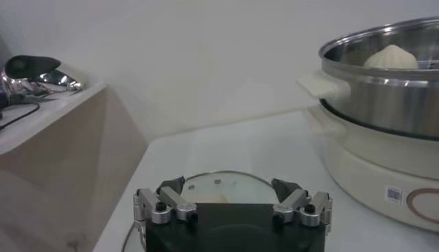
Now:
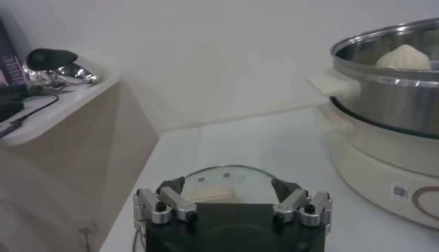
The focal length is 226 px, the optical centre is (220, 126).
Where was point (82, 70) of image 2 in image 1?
[66, 77]
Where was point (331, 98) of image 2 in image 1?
[321, 100]
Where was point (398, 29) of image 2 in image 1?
[384, 30]
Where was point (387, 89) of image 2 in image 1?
[377, 89]
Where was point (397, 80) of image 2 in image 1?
[386, 80]
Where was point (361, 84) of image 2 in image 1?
[350, 85]
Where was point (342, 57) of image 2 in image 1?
[330, 58]
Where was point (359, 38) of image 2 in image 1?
[347, 39]
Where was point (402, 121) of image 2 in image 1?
[394, 122]
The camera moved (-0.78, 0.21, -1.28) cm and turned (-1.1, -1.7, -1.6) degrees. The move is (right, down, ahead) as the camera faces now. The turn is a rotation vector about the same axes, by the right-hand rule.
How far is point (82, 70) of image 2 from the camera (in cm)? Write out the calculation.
In image 1: (66, 77)
Lens distortion: small
Corrected for the turn = (66, 77) rotated by (1.1, 1.7, 1.6) degrees = (76, 69)
Parallax in x = 76 - 82 = -6 px, too small to triangulate
Depth ≈ 59.5 cm
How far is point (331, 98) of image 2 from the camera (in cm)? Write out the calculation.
In image 1: (321, 100)
Lens distortion: small
Corrected for the turn = (321, 100) rotated by (1.1, 1.7, 1.6) degrees = (330, 98)
Parallax in x = 330 - 331 = -1 px, too small to triangulate
Depth ≈ 35.9 cm
